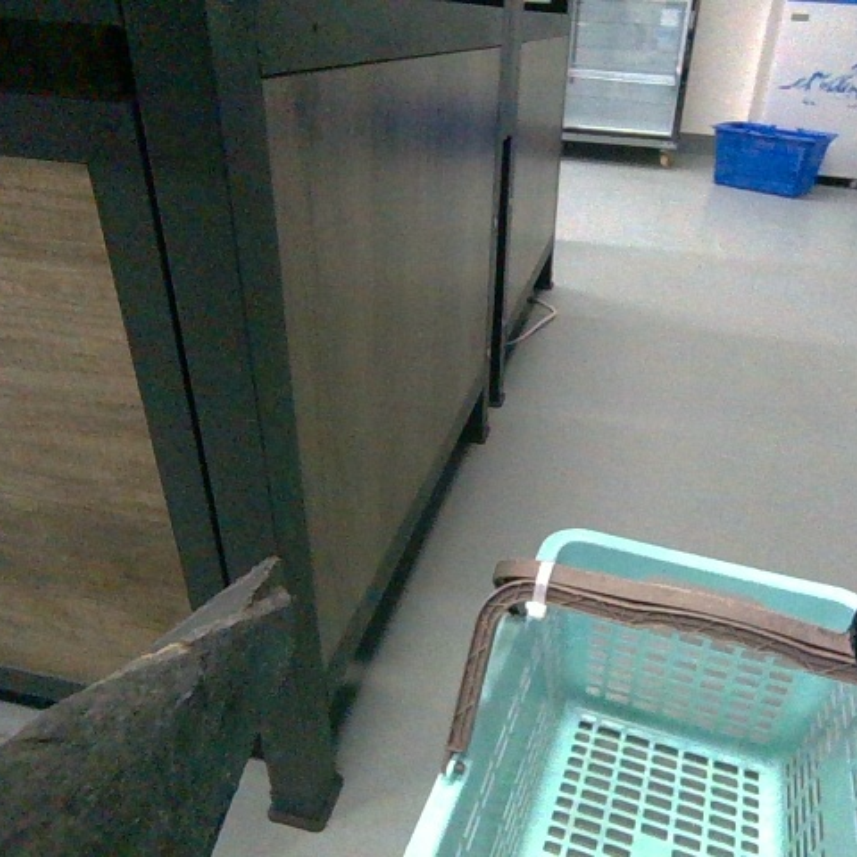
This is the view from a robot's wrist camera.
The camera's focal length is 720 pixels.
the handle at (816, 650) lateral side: right
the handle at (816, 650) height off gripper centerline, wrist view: down: 237 mm
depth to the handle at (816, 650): 403 mm
